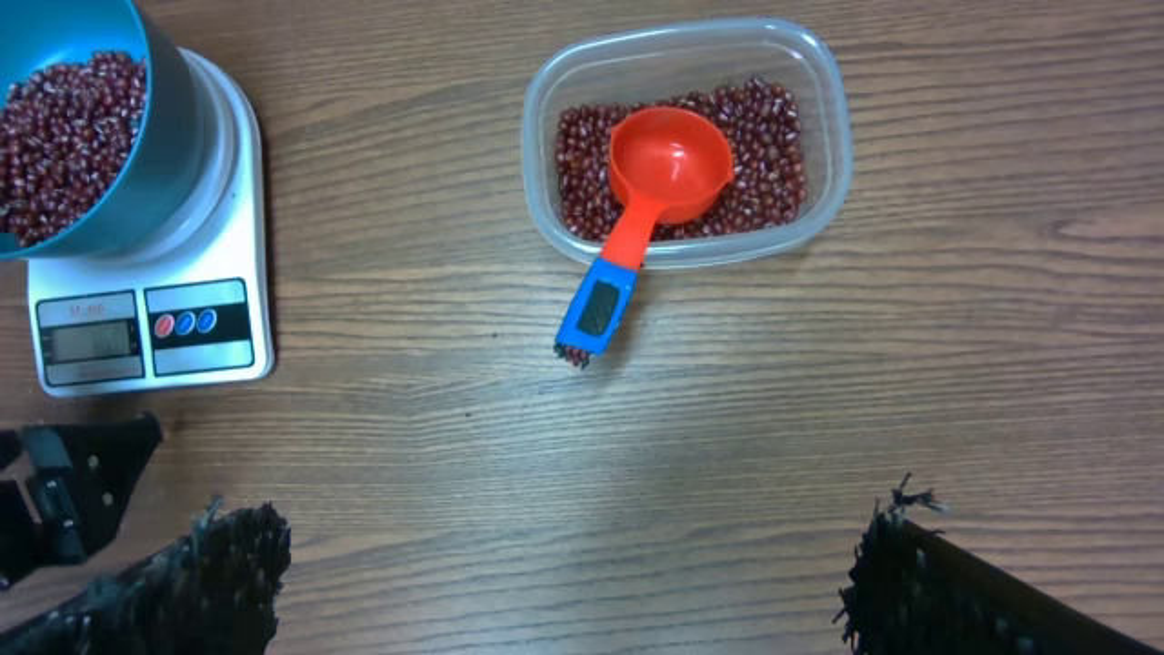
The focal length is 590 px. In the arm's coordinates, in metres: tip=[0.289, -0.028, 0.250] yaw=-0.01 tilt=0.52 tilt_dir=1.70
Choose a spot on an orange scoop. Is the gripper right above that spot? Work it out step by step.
Orange scoop: pixel (668, 146)
Spot straight below the gripper: (611, 419)
Gap right in the picture ≈ 0.032 m
Gap up in the picture ≈ 0.155 m
Picture right, in the arm's axes = (cos(yaw), sin(yaw)) = (cos(-0.01), sin(-0.01)) = (1.000, -0.010)
Picture up, in the arm's axes = (-sin(yaw), cos(yaw)) = (0.010, 1.000)
Move = gap right · picture right + gap up · picture up = 0.032 · (1.000, -0.010) + 0.155 · (0.010, 1.000) = (0.034, 0.155) m
Target = tip + move = (0.289, -0.028) + (0.034, 0.155) = (0.323, 0.127) m
Distance to move = √(0.034² + 0.155²) = 0.159 m
Lined up (within 0.02 m)? 0.159 ≥ 0.02, so no
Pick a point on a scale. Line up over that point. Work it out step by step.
Scale: pixel (151, 321)
Spot straight below the gripper: (611, 419)
Gap right in the picture ≈ -0.287 m
Gap up in the picture ≈ 0.057 m
Picture right, in the arm's axes = (cos(yaw), sin(yaw)) = (cos(-0.01), sin(-0.01)) = (1.000, -0.010)
Picture up, in the arm's axes = (-sin(yaw), cos(yaw)) = (0.010, 1.000)
Move = gap right · picture right + gap up · picture up = -0.287 · (1.000, -0.010) + 0.057 · (0.010, 1.000) = (-0.286, 0.060) m
Target = tip + move = (0.289, -0.028) + (-0.286, 0.060) = (0.003, 0.032) m
Distance to move = √((-0.286)² + 0.060²) = 0.292 m
Already lined up (within 0.02 m)? 0.292 ≥ 0.02, so no
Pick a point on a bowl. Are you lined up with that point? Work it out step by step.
Bowl: pixel (661, 62)
Spot straight below the gripper: (611, 419)
Gap right in the picture ≈ 0.027 m
Gap up in the picture ≈ 0.190 m
Picture right, in the arm's axes = (cos(yaw), sin(yaw)) = (cos(-0.01), sin(-0.01)) = (1.000, -0.010)
Picture up, in the arm's axes = (-sin(yaw), cos(yaw)) = (0.010, 1.000)
Move = gap right · picture right + gap up · picture up = 0.027 · (1.000, -0.010) + 0.190 · (0.010, 1.000) = (0.029, 0.190) m
Target = tip + move = (0.289, -0.028) + (0.029, 0.190) = (0.318, 0.162) m
Distance to move = √(0.029² + 0.190²) = 0.192 m
Lined up (within 0.02 m)? 0.192 ≥ 0.02, so no
